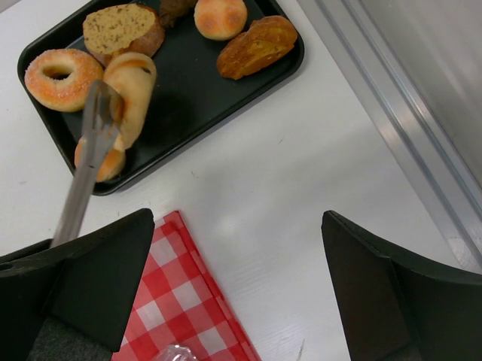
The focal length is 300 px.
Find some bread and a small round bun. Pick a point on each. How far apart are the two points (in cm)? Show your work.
Bread: at (119, 29), depth ≈ 38.8 cm
Small round bun: at (220, 19), depth ≈ 36.1 cm
Difference in the image plane ≈ 13.6 cm
Depth difference = 38.8 - 36.1 = 2.7 cm
Distance = √(difference in the image plane² + depth difference²) = √(13.6² + 2.7²) = 13.9 cm
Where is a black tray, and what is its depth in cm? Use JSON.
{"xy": [193, 98], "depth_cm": 39.5}
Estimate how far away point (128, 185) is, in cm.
39.7
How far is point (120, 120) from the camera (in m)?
0.292
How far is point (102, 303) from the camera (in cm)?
10.1
